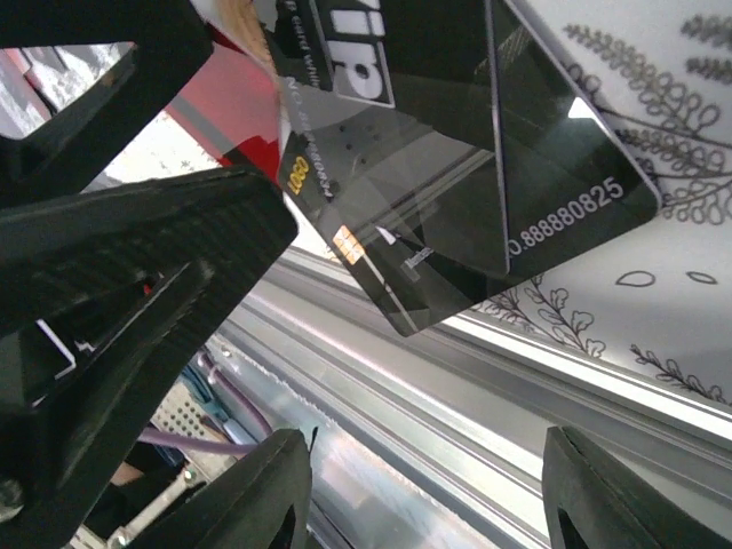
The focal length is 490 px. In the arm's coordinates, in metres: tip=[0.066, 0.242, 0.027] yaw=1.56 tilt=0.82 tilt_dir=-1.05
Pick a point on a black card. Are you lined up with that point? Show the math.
Black card: at (446, 217)
Going straight down, the gripper lands at: (502, 380)
Offset right in the image ≈ -0.016 m
Offset up in the image ≈ 0.036 m
Image right, in the arm's axes = (cos(yaw), sin(yaw)) = (cos(1.56), sin(1.56)) = (0.011, 1.000)
Image up, in the arm's axes = (-sin(yaw), cos(yaw)) = (-1.000, 0.011)
Move = offset right * image right + offset up * image up = -0.016 * (0.011, 1.000) + 0.036 * (-1.000, 0.011) = (-0.036, -0.016) m
Goal = tip + move = (0.066, 0.242) + (-0.036, -0.016) = (0.030, 0.226) m
Length of the move = sqrt((-0.036)^2 + (-0.016)^2) = 0.039 m
Lined up (within 0.02 m)? 0.039 >= 0.02, so no
